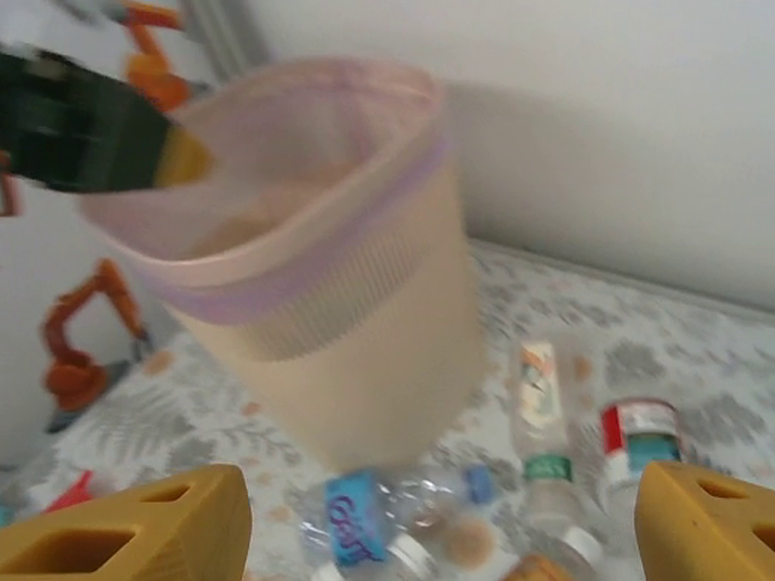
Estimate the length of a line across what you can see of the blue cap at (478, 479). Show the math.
Actual size ≈ 3.1 cm
Endpoints: (475, 466), (485, 503)
Apparent size = √((485 - 475)² + (503 - 466)²) = 38 px
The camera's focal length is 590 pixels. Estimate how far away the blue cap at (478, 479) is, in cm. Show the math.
Distance = focal length × actual size / apparent size = 590 × 3.1 / 38 = 48.1 cm
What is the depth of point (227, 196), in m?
0.556
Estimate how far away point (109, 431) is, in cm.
66.6
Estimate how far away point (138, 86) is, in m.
0.723
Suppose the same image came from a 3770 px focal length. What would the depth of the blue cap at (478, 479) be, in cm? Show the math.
Distance = focal length × actual size / apparent size = 3770 × 3.1 / 38 = 307.6 cm
